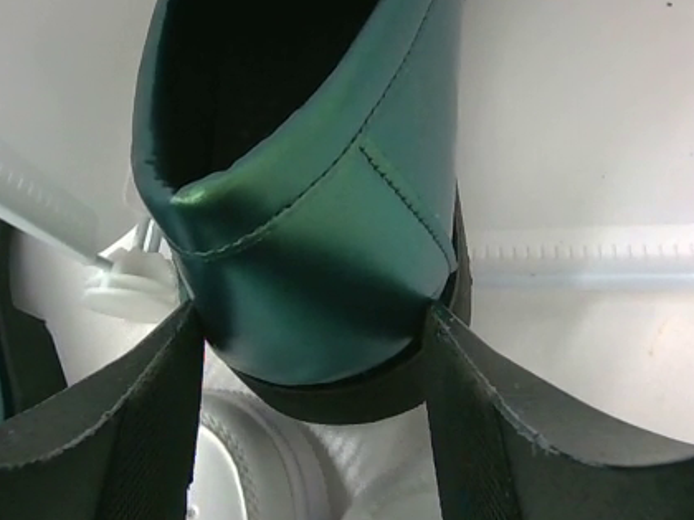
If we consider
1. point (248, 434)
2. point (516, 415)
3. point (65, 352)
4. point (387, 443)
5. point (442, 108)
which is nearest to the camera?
point (516, 415)

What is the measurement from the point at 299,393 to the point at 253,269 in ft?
0.14

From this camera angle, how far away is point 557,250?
0.673 ft

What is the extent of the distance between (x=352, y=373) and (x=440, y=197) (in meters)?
0.04

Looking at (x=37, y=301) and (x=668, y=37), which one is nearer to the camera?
(x=668, y=37)

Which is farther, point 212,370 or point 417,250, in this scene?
point 212,370

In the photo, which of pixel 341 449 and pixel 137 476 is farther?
pixel 341 449

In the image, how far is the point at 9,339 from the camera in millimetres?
226

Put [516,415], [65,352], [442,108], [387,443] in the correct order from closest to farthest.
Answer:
[516,415] → [442,108] → [387,443] → [65,352]

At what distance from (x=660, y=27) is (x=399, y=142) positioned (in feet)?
0.48

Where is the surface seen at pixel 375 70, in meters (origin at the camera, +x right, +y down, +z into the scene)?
(0.005, -0.034, 0.113)

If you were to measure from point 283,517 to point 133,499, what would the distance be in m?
0.09

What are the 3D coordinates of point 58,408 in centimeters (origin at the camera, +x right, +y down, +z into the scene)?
(-4.0, 2.1, 8.9)

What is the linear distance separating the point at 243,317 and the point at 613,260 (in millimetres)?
125

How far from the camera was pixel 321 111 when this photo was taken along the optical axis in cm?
10.7

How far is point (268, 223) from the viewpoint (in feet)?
0.36

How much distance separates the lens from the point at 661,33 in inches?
8.46

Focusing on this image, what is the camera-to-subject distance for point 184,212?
10.5 centimetres

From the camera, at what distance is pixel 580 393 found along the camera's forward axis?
18.8 cm

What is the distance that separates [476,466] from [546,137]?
14.5 centimetres

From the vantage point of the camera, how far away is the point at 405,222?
129mm

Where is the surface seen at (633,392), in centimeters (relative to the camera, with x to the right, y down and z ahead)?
(8.0, 3.7, 18.5)

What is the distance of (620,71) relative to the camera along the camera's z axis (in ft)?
0.71
